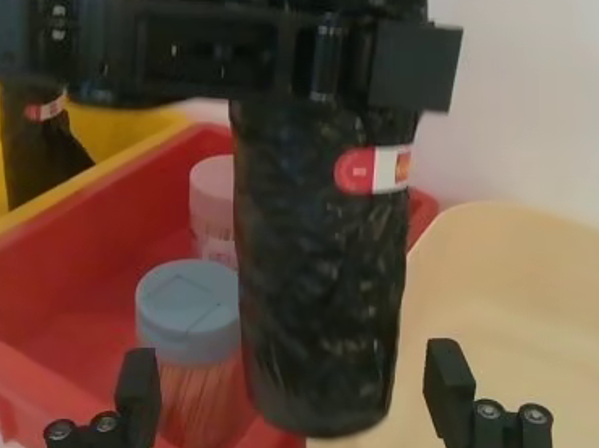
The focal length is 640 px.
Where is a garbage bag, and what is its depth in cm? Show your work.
Location: (42, 152)
Endpoints: (1, 146), (73, 136)
Apparent size = √((73 − 1)² + (146 − 136)²) = 73 px
Real size ≈ 4.7 cm
Distance from the camera = focal length × real size / apparent size = 640 × 4.7 / 73 = 41.2 cm
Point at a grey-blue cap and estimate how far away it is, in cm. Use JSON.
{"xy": [186, 298], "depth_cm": 27.4}
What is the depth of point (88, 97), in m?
0.130
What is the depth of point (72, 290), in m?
0.373
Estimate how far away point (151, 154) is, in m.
0.407
